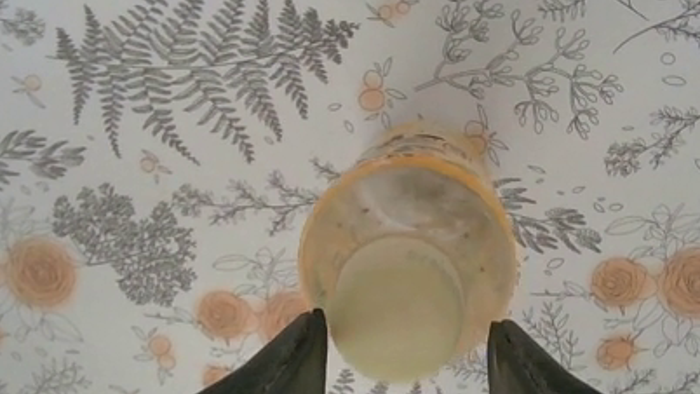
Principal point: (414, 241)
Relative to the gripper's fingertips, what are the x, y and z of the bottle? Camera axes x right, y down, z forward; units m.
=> (0.000, -0.014, 0.005)
